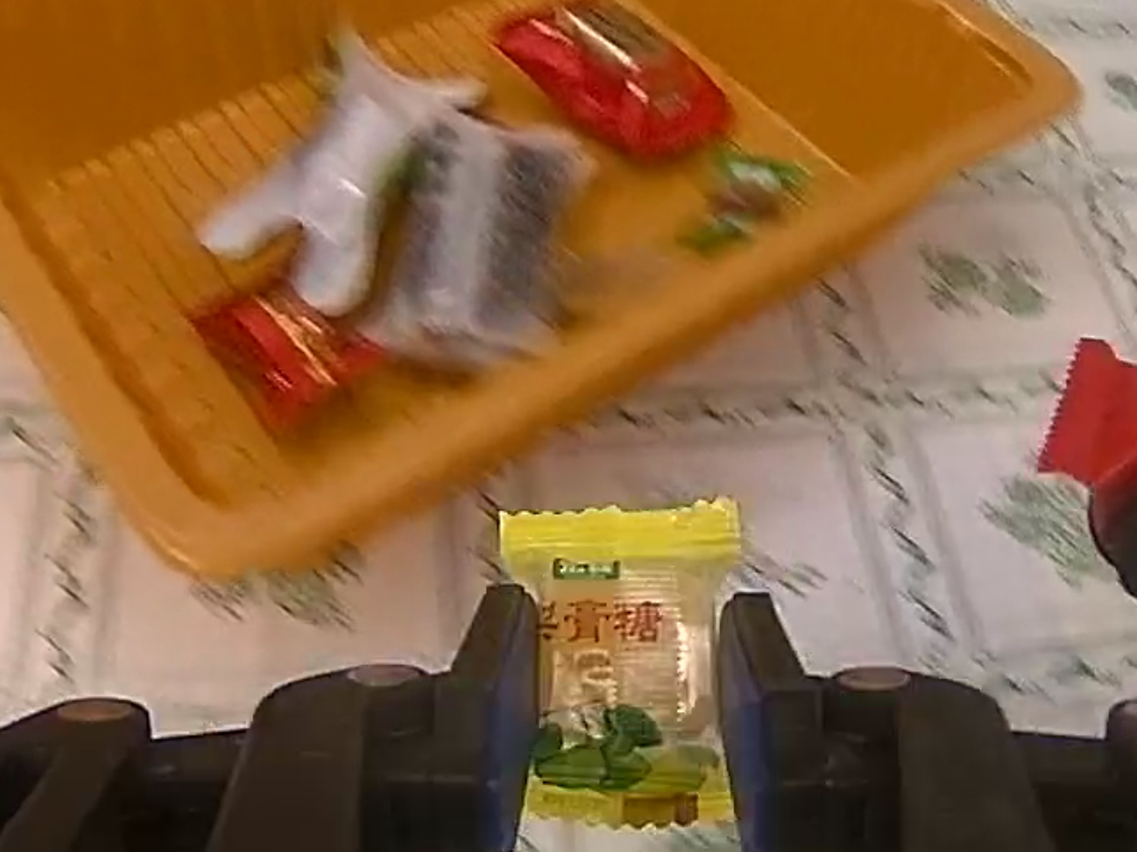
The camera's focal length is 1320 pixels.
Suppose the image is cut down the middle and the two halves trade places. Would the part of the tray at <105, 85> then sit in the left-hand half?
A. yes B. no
B
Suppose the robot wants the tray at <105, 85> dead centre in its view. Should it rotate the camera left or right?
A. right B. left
B
